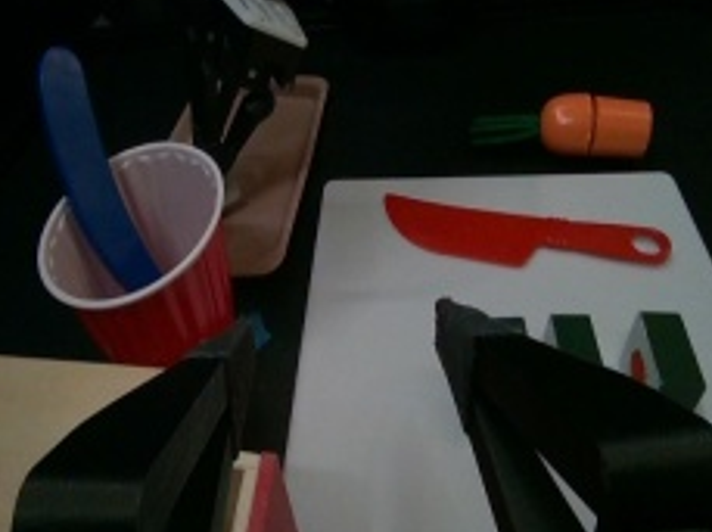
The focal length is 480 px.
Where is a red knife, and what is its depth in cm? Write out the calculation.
Pixel: (492, 238)
Edges: (523, 264), (529, 217)
Size in pixels = sqrt((529 - 523)^2 + (264 - 217)^2) = 47 px
True size: about 3.2 cm
Distance from the camera = focal length * true size / size in pixels = 480 * 3.2 / 47 = 32.7 cm
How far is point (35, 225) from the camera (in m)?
0.43
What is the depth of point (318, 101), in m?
0.46
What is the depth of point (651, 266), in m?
0.31
